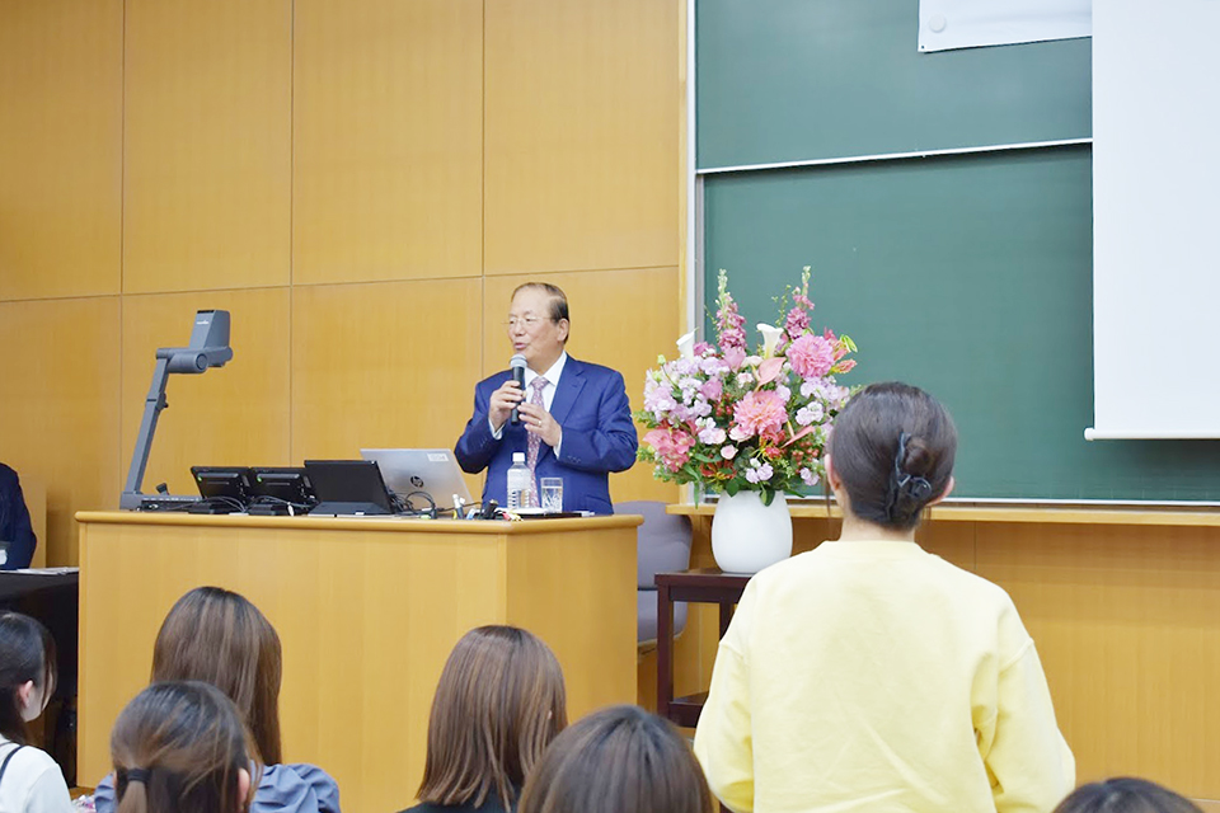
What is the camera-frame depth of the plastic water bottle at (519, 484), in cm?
373.2
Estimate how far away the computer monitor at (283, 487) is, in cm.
391.0
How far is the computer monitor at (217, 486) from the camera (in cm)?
399.8
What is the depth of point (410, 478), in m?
3.748
